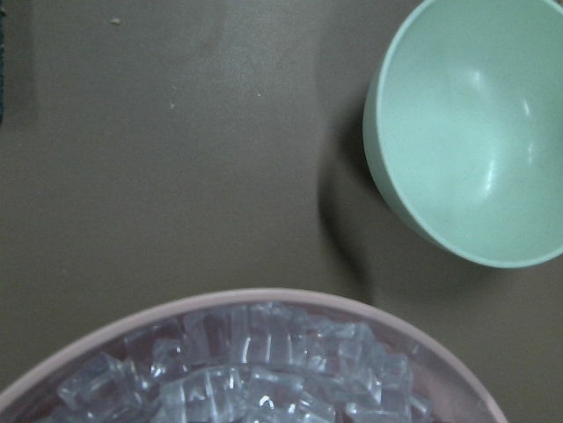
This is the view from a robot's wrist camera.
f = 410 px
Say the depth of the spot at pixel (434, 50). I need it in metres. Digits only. 0.225
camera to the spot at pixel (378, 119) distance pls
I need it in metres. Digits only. 0.174
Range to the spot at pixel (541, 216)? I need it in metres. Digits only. 0.216
